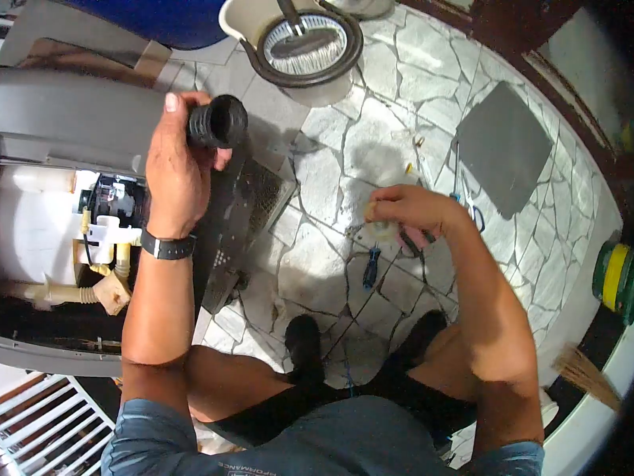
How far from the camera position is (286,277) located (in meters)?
0.70

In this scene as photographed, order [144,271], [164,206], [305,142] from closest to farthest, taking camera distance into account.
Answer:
[164,206], [144,271], [305,142]

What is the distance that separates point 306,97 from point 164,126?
0.55 meters

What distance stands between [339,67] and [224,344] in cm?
90.2

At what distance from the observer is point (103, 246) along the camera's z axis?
0.30 metres

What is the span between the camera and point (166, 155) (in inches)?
6.34

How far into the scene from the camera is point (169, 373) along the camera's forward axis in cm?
26.0

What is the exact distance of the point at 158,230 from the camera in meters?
0.20

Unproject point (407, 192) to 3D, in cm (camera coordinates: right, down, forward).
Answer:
(12.6, -6.1, 31.7)

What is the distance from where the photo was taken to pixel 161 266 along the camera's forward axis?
0.712ft

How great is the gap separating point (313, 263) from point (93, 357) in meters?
0.59

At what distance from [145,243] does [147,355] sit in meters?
0.15

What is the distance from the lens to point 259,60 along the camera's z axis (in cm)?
42.7

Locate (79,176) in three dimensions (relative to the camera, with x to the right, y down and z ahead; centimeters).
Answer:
(-43.9, -11.7, 28.1)

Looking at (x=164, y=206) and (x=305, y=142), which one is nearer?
(x=164, y=206)

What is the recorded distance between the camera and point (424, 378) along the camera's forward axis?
36.9cm

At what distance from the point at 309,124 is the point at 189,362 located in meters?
0.64

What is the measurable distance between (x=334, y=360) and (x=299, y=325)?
0.551ft

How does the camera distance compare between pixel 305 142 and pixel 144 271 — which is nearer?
pixel 144 271

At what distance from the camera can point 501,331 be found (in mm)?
206

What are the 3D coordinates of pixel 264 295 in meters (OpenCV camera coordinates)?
(-0.161, 0.180, 0.729)

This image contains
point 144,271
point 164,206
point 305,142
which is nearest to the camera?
point 164,206
